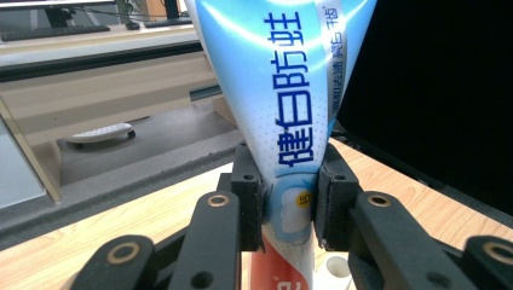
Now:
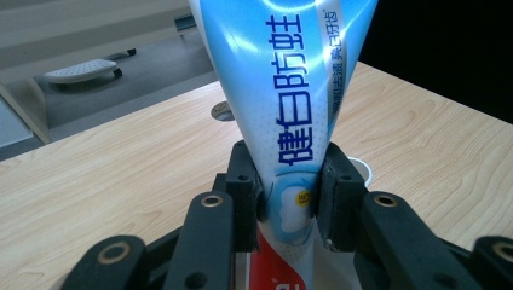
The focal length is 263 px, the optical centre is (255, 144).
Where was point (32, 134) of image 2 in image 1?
[45, 192]
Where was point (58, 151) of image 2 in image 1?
[95, 225]
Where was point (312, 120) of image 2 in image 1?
moved
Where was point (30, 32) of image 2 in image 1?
[64, 102]
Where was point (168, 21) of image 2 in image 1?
[184, 92]
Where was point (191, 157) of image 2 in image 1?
hidden
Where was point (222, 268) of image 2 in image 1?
on the gripper
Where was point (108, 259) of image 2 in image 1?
on the gripper
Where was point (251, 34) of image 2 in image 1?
moved
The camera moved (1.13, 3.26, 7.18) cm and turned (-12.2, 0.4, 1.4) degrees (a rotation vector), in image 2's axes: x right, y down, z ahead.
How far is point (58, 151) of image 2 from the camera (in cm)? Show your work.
In image 1: (95, 225)
Lens distortion: small
Without the rotation = (95, 225) rotated by (12.2, -0.4, -1.4) degrees = (101, 171)
Shift in x = 101 - 58 = 43 px
Pixels from centre = 101 - 255 = -154 px
Depth = (focal length * move right - pixels from centre * move ahead) / shift = (263 * 1.13 - (-154) * 7.18) / 43 = (297.19 - (-1105.72)) / 43 = 1402.91 / 43 = 32.6 cm
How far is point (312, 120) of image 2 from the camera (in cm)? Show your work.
In image 1: it moved, so can't triangulate
Depth by eye: about 8.1 cm
